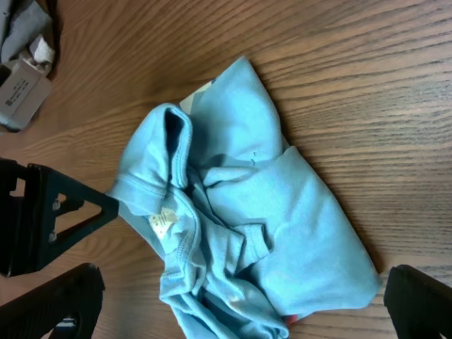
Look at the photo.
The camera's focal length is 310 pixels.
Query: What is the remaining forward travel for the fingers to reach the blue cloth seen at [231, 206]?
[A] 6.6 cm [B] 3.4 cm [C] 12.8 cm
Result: C
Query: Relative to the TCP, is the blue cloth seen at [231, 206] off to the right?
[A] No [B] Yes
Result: A
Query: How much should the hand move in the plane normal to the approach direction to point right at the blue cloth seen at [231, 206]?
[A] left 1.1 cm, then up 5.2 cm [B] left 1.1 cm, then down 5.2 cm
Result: B
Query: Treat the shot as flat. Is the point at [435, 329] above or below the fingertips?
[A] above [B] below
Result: B
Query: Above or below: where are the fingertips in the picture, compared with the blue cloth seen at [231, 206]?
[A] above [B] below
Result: B
